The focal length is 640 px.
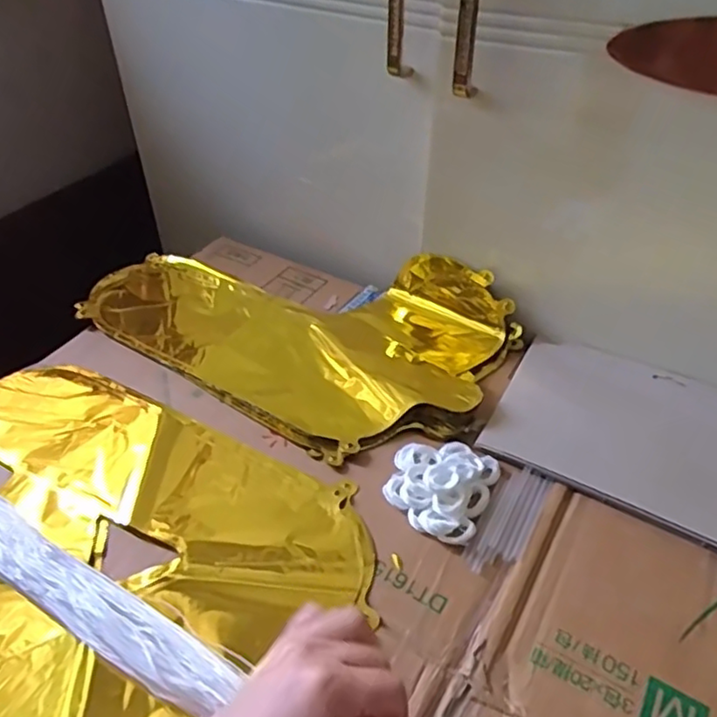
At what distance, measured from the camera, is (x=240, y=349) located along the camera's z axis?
62.3cm

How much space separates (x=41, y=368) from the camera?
1.959 feet

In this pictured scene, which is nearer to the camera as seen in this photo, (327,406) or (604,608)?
(604,608)

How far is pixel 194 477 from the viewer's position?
0.501 m

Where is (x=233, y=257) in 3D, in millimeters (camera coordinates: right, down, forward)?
(-150, -121, 750)

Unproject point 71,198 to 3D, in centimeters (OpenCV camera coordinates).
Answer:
(-43.6, -24.2, 93.7)

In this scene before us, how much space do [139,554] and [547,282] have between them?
427 millimetres

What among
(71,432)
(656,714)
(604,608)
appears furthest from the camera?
(71,432)

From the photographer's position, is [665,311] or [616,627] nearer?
[616,627]

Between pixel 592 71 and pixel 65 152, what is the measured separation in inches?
33.87

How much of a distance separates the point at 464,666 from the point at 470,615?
0.112 feet

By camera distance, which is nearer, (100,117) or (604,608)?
(604,608)

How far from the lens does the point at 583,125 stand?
0.529 meters

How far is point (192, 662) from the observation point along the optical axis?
38.7 cm

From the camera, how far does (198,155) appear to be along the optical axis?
0.938m

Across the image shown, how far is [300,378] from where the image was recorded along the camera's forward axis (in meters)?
0.584

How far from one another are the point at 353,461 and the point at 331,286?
258 millimetres

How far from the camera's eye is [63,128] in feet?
3.272

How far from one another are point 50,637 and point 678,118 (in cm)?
60.4

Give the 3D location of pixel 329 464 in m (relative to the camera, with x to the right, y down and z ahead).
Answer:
(-0.025, 0.085, 0.521)

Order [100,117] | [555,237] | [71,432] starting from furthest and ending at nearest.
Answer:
1. [100,117]
2. [555,237]
3. [71,432]

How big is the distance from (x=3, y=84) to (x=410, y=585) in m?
0.879

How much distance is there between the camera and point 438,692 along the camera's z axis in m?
0.395
